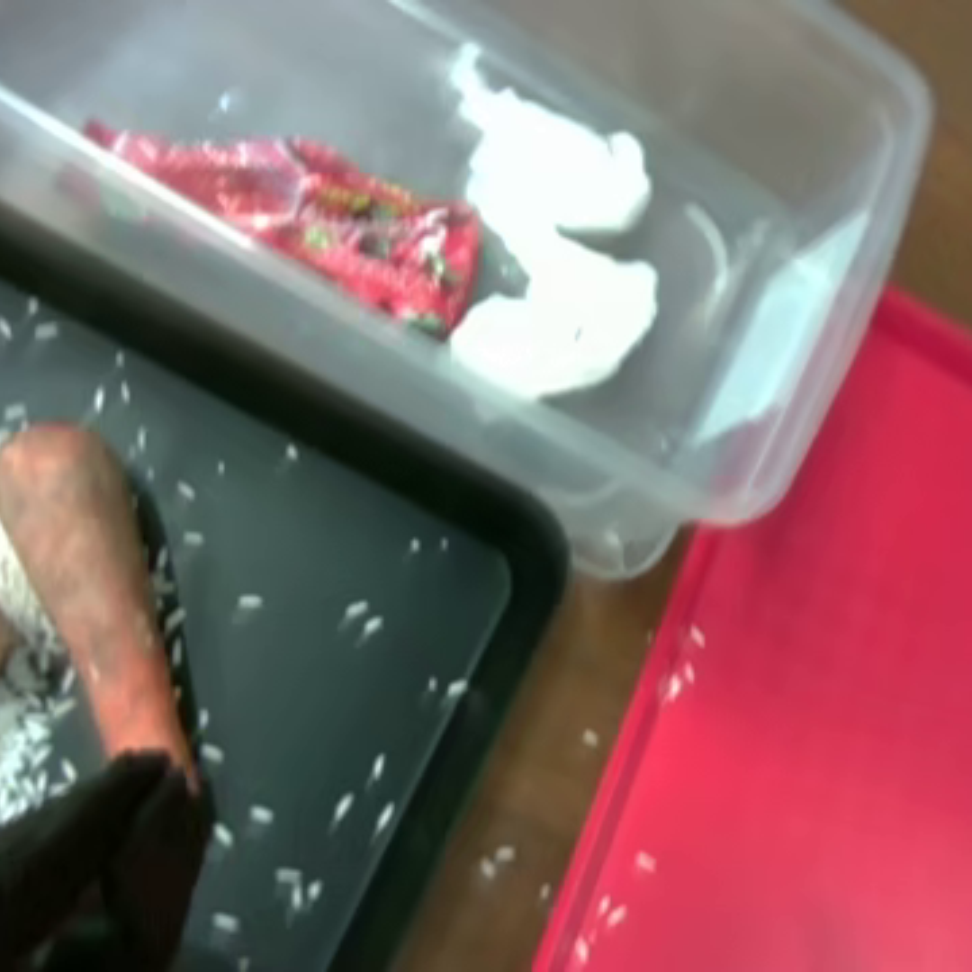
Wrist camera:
The carrot lies roughly 21 centimetres from the fingertips.
